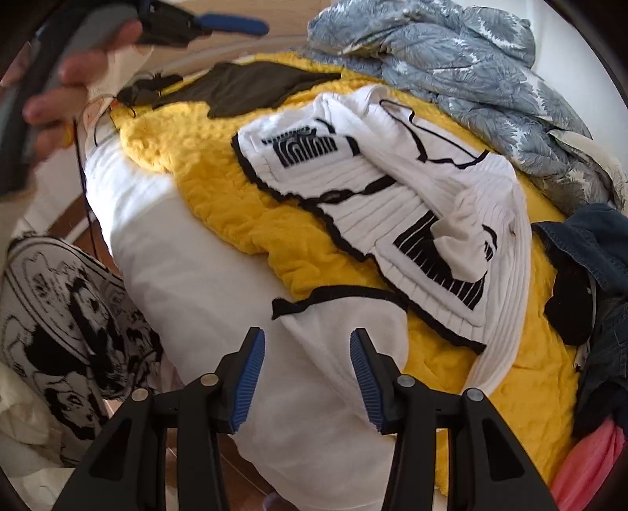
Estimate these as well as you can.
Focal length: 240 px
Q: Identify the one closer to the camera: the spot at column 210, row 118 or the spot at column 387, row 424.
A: the spot at column 387, row 424
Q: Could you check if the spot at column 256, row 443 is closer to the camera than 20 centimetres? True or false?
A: true
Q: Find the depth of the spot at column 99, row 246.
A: 72.5 centimetres
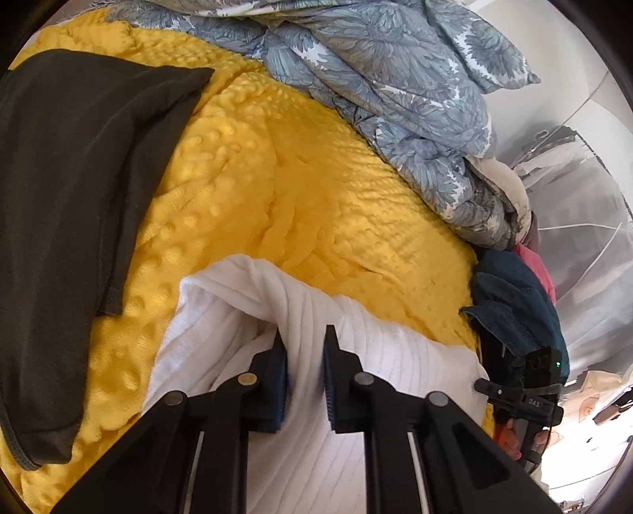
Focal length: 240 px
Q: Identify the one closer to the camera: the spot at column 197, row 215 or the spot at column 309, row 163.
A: the spot at column 197, row 215
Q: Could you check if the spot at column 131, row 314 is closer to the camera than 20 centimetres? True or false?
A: true
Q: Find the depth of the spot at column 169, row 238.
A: 13.3 centimetres
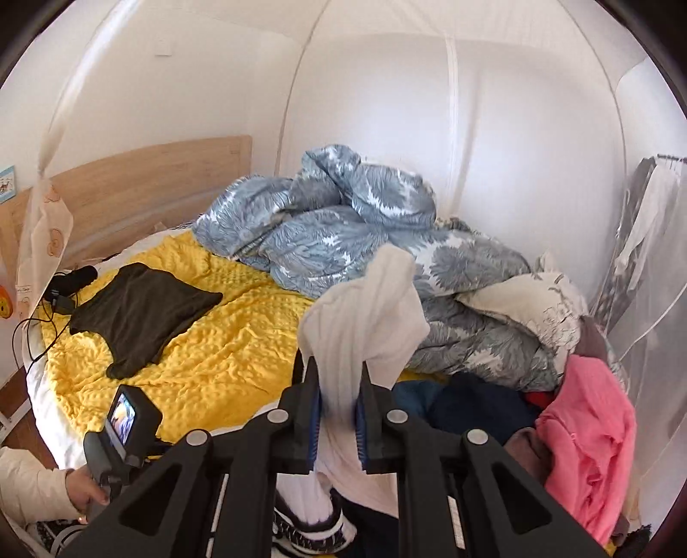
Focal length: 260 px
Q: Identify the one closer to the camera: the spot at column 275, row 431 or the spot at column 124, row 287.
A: the spot at column 275, row 431
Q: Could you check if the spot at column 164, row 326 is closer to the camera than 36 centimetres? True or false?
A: false
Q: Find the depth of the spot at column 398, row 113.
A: 93.0 centimetres
